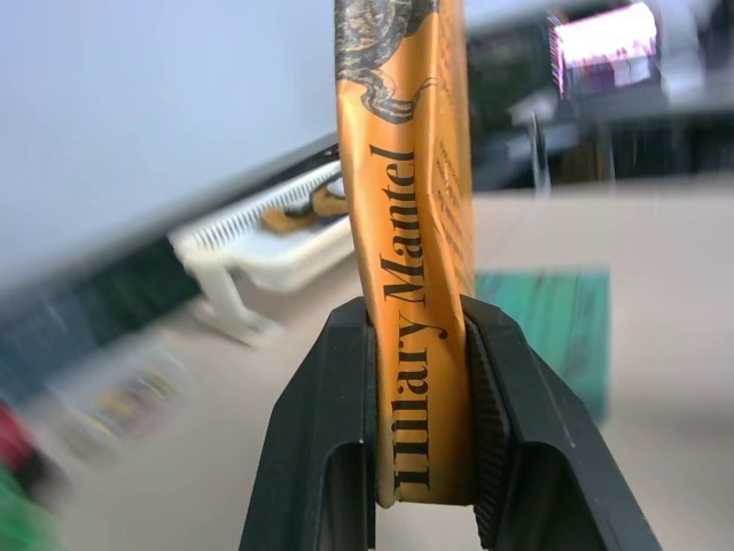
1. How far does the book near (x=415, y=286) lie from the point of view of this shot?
0.075 m.
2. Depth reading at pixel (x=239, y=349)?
About 0.517 m.
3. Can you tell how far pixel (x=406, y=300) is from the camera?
About 0.075 m.
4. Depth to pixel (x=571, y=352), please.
Roughly 0.344 m from the viewpoint.
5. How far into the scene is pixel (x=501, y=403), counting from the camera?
Estimated at 0.063 m.
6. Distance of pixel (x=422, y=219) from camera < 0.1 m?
Yes.
